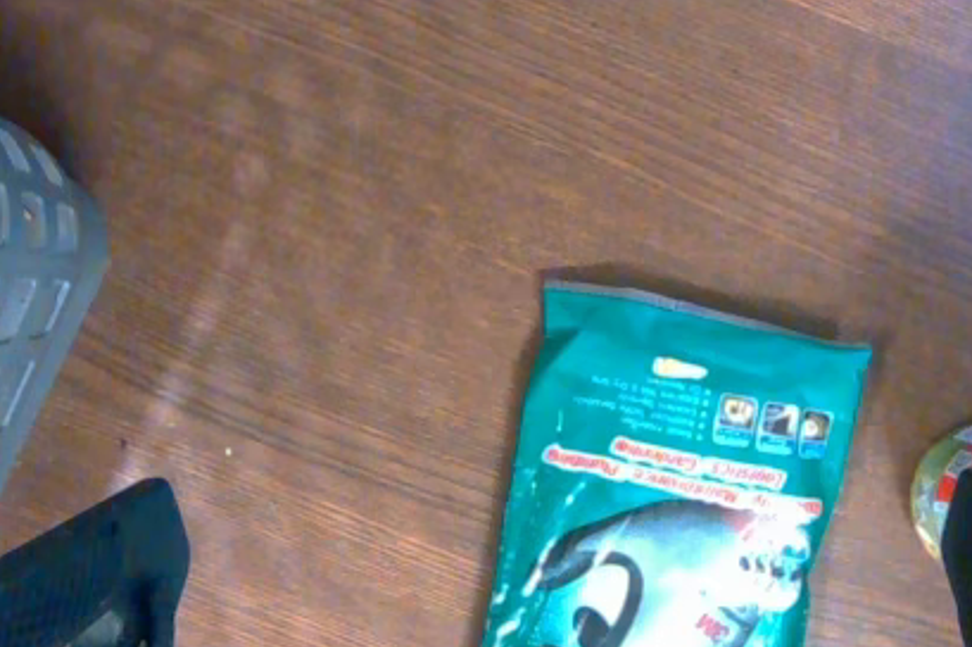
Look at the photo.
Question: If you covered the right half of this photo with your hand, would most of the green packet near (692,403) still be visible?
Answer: no

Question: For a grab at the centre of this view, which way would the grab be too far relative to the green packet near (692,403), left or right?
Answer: left

